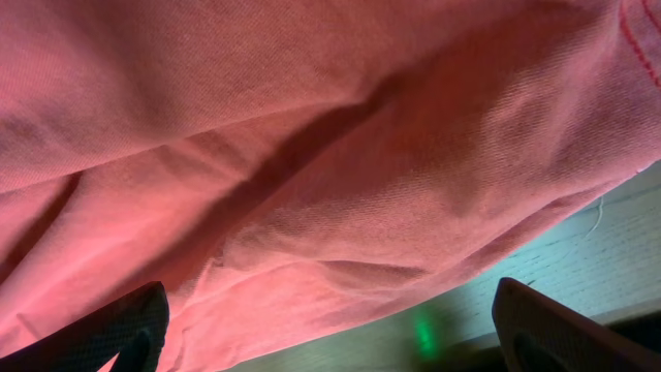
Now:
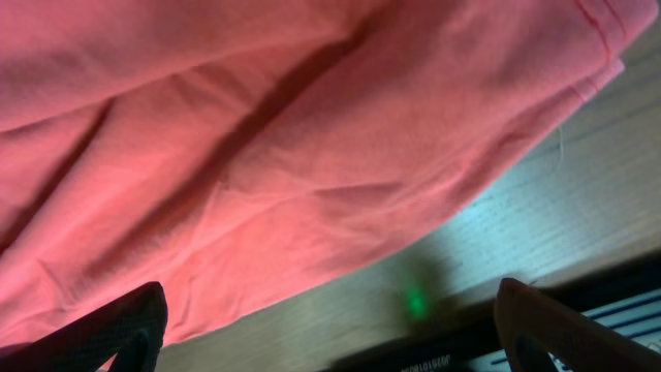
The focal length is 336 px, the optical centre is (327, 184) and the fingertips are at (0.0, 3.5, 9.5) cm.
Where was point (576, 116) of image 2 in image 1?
[624, 185]
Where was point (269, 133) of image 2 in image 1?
[268, 213]
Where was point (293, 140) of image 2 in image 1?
[297, 226]
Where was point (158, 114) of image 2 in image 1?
[137, 183]
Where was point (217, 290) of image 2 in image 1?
[213, 339]
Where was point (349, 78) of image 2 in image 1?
[365, 153]
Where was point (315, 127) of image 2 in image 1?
[323, 216]
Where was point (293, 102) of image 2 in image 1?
[296, 175]
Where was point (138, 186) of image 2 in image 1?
[121, 246]
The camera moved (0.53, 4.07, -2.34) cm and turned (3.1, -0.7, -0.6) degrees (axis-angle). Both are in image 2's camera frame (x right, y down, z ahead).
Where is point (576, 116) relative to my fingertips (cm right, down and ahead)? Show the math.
In image 1: (624, 185)
Lens distortion: small
Without the rotation = (624, 185) rotated by (-3.1, 0.7, 0.6) degrees = (632, 206)
Shift in y = 206 - 116 = 90 px
Pixels from centre = 206 - 184 = 22 px
Depth = (focal length * move down - pixels from centre * move ahead) / shift = (336 * 4.07 - 22 * (-2.34)) / 90 = (1367.52 - (-51.48)) / 90 = 1419 / 90 = 15.8 cm
Right of the camera ≈ 11.9 cm
Down from the camera ≈ -3.2 cm
Offset = (right, down, depth) - fingertips = (11.9, -3.2, 15.8) - (0.0, 3.5, 9.5) = (11.9, -6.7, 6.3) cm
Between the fingers? no
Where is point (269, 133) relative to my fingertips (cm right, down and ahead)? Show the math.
In image 1: (268, 213)
Lens distortion: small
Without the rotation = (268, 213) rotated by (-3.1, 0.7, 0.6) degrees = (271, 231)
Shift in y = 231 - 133 = 98 px
Pixels from centre = 231 - 184 = 47 px
Depth = (focal length * move down - pixels from centre * move ahead) / shift = (336 * 4.07 - 47 * (-2.34)) / 98 = (1367.52 - (-109.98)) / 98 = 1477.5 / 98 = 15.1 cm
Right of the camera = (x - centre x) * depth / focal length = (269 - 327) * 15.1 / 336 = -2.6 cm
Down from the camera = (y - centre y) * depth / focal length = (133 - 184) * 15.1 / 336 = -2.3 cm
Offset = (right, down, depth) - fingertips = (-2.6, -2.3, 15.1) - (0.0, 3.5, 9.5) = (-2.6, -5.8, 5.6) cm
Between the fingers? no
